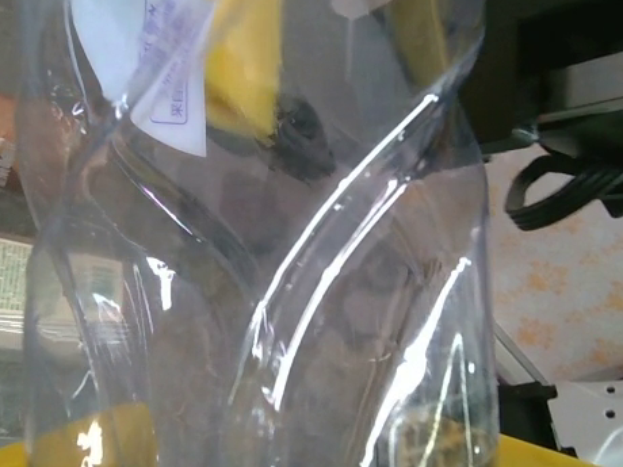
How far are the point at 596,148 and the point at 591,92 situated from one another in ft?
0.081

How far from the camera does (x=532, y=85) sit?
11.0cm

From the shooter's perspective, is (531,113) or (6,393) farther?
(6,393)

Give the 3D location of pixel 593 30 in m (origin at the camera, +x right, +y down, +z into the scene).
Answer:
(0.054, -0.039, 0.106)

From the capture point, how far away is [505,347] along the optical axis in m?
0.739

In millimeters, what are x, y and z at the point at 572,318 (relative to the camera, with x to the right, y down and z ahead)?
(337, 111, 713)

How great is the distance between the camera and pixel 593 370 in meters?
0.738

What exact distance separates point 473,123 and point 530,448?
64 mm

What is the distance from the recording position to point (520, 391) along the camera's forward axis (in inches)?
16.36

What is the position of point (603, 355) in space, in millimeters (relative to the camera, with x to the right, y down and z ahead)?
(382, 160, 721)

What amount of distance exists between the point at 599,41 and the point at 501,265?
64.2 cm

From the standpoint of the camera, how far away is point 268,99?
8.0cm

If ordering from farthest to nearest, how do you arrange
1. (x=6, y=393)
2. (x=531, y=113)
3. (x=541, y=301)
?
(x=541, y=301) → (x=6, y=393) → (x=531, y=113)

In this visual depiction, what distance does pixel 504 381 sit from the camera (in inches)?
28.23

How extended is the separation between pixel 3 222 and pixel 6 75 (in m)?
0.131

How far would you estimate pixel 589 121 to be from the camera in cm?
10.9

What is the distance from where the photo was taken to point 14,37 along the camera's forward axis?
41.2cm

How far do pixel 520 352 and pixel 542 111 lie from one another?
0.712 m

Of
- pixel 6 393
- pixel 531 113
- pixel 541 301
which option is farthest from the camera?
pixel 541 301

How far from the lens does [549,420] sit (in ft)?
1.297

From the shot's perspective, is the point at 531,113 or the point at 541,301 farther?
the point at 541,301

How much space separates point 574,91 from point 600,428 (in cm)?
34.6
